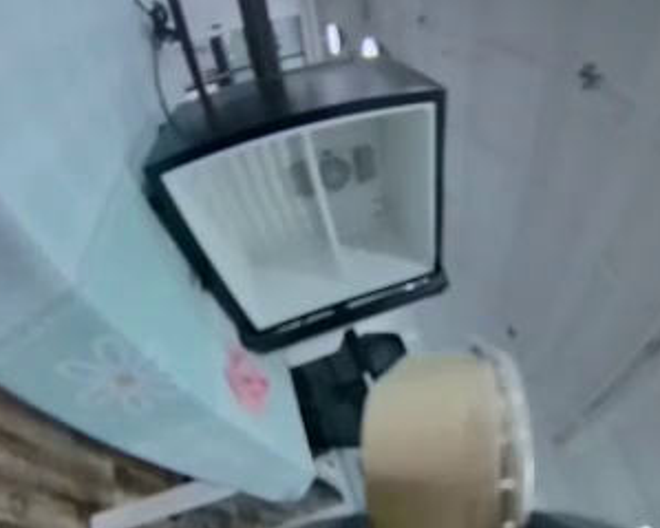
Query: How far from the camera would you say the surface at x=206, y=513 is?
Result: The depth is 125.0 cm.
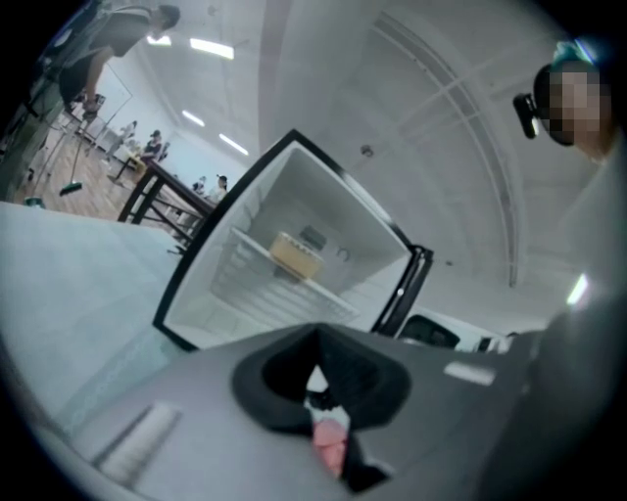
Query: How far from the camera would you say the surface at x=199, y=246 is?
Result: The depth is 19.7 cm.
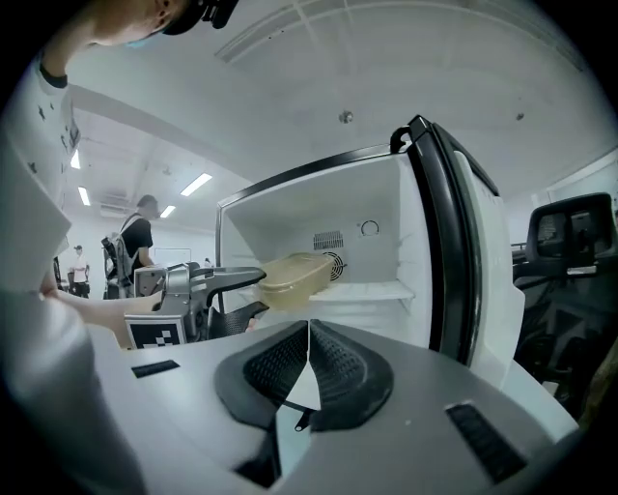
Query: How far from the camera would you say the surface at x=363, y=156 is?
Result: The depth is 17.8 cm.
